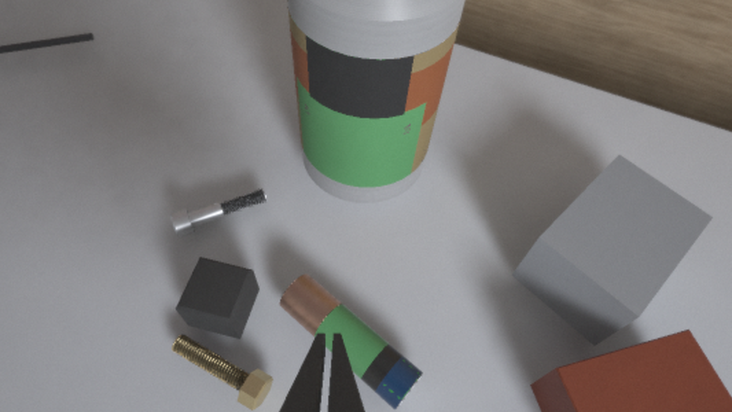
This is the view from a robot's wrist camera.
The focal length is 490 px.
The distance from the camera to the block @ (640, 396) is 18.3 cm.
The cube @ (219, 297) lies at roughly 20.1 cm from the camera.
Taking depth into account, the bottle @ (371, 59) and the point at (514, 271) are 12.8 cm apart.
The depth of the bolt @ (225, 371) is 20.0 cm.
Of the bottle @ (371, 59) and the battery @ (357, 339), nearest the camera position is the bottle.
As the crow flies, the bolt @ (225, 371) to the point at (401, 265) is 9.1 cm.
The z-distance from the camera to the point at (107, 170) is 25.9 cm.
